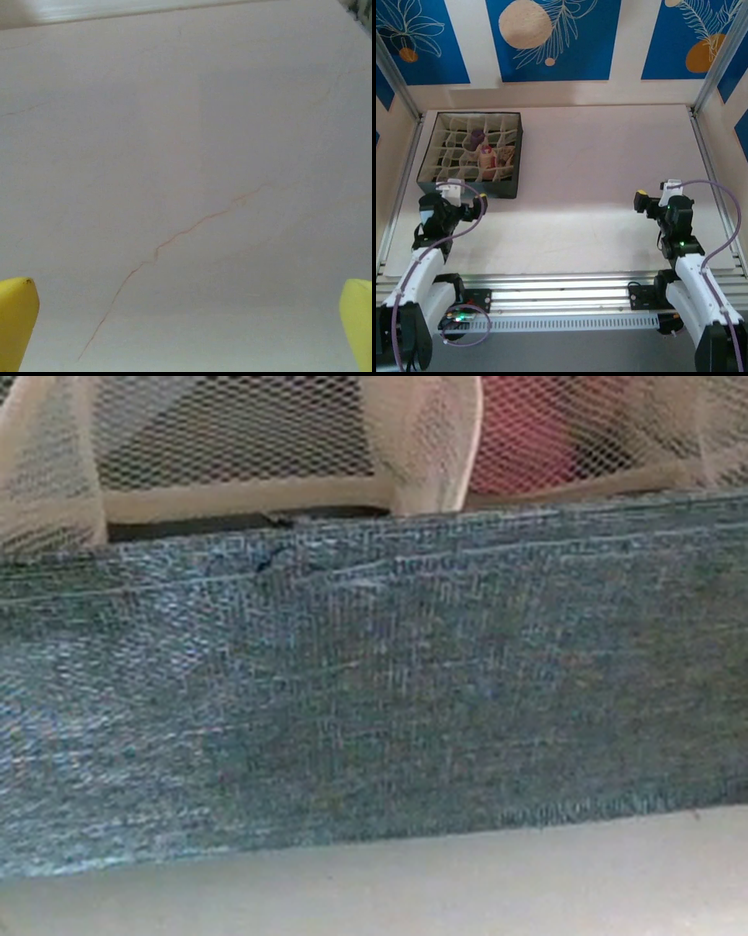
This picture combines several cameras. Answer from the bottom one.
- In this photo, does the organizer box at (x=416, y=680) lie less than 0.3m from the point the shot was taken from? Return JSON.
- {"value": true}
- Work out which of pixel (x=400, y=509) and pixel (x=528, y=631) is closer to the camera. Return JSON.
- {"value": "pixel (x=528, y=631)"}
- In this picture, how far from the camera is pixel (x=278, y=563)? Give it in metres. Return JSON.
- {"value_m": 0.118}
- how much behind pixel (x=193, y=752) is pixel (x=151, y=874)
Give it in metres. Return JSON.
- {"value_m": 0.050}
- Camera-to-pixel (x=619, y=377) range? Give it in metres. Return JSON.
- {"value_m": 0.196}
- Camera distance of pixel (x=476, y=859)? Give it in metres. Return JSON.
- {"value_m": 0.206}
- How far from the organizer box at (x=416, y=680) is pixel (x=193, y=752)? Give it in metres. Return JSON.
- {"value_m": 0.036}
